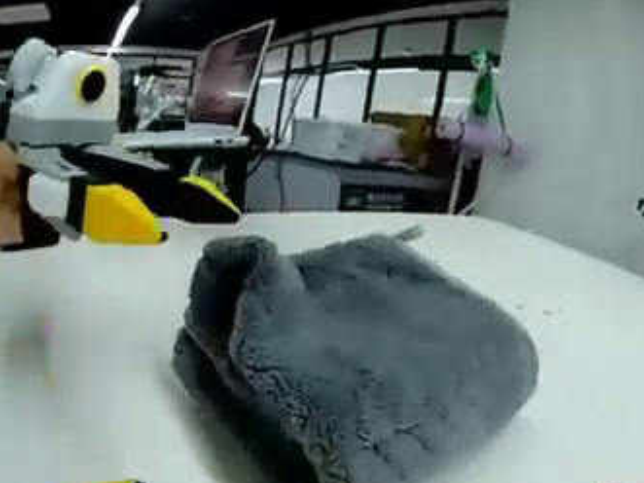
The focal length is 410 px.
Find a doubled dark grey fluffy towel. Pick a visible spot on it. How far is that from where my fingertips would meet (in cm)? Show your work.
Where the fingertips would meet: at (408, 464), depth ≈ 12.8 cm
Doubled dark grey fluffy towel: at (357, 369), depth ≈ 16.9 cm
Ahead = object depth - fingertip depth = 16.9 - 12.8 = 4.1 cm
Right of the fingertips ≈ -1.9 cm
Down from the fingertips ≈ -2.5 cm
Total distance = sqrt(ahead^2 + right^2 + down^2) = sqrt(4.1^2 + (-1.9)^2 + (-2.5)^2) = 5.2 cm
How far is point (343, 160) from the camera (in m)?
2.226
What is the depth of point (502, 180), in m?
2.592
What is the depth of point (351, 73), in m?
4.235
